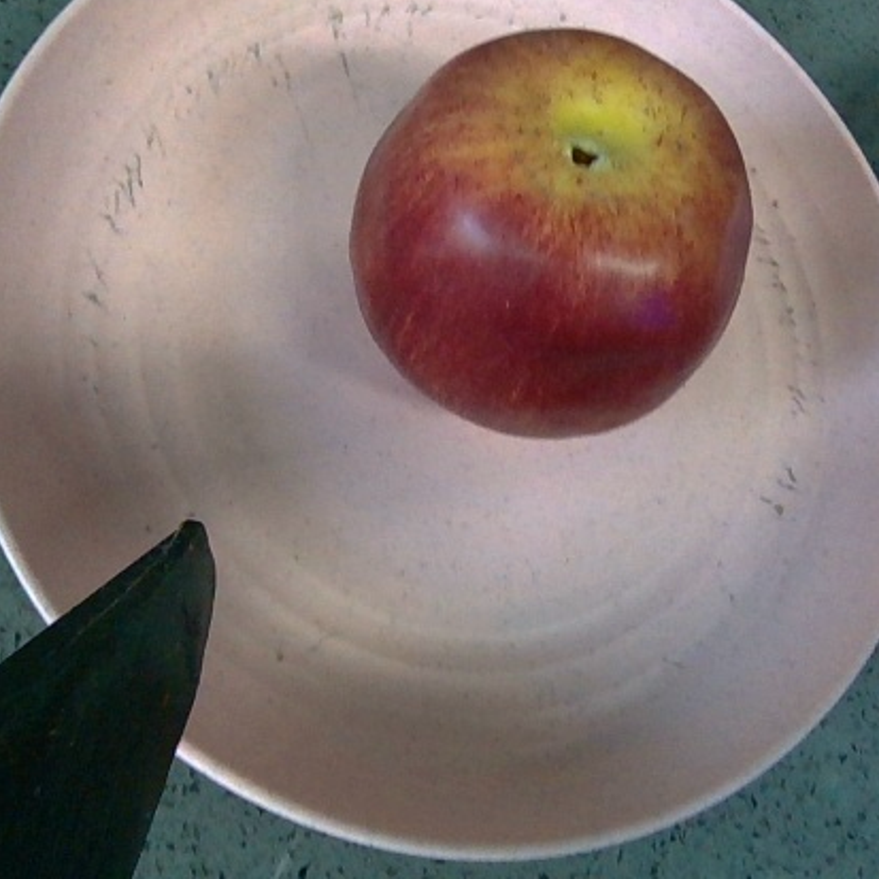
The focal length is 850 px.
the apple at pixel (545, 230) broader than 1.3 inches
Yep.
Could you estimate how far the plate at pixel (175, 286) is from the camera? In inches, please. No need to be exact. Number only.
8
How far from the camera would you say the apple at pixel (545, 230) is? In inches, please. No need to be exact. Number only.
6
